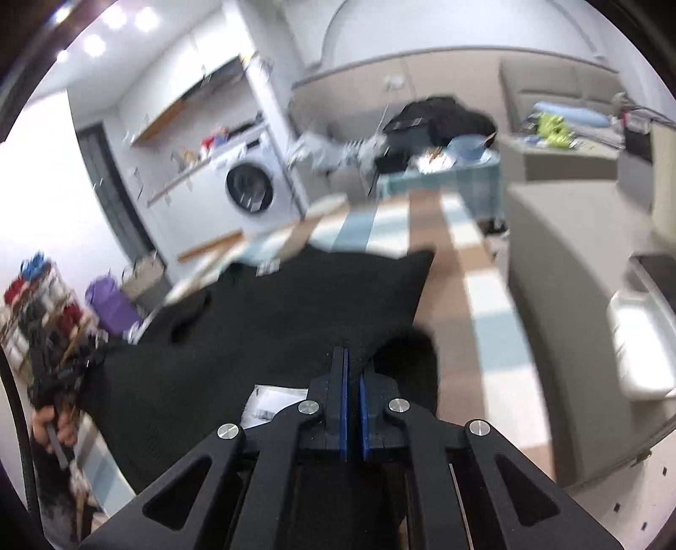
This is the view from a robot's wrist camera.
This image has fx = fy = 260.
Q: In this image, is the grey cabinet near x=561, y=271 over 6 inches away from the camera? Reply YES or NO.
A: YES
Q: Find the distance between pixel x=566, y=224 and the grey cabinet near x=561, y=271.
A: 2.2 inches
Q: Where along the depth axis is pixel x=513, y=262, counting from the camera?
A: 14.5 inches
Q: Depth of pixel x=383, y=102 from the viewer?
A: 84.8 inches
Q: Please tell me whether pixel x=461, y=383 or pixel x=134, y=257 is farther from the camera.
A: Pixel x=134, y=257
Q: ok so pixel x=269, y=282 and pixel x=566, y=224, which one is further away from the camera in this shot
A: Pixel x=269, y=282
